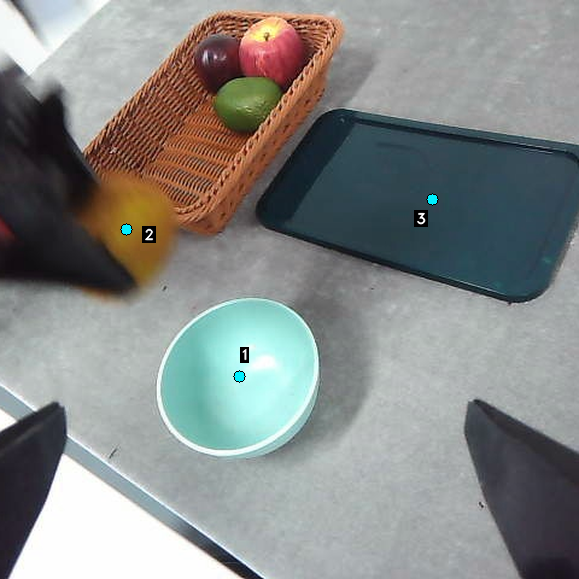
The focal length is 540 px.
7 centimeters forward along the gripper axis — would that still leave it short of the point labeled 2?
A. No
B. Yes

B

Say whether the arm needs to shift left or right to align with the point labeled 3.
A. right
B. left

A

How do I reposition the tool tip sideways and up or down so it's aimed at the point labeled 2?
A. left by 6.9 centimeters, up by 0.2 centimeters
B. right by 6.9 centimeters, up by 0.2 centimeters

A

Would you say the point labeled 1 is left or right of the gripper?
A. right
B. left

B

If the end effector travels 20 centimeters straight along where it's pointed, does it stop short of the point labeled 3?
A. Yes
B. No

A

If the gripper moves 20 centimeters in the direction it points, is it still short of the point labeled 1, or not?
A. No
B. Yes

B

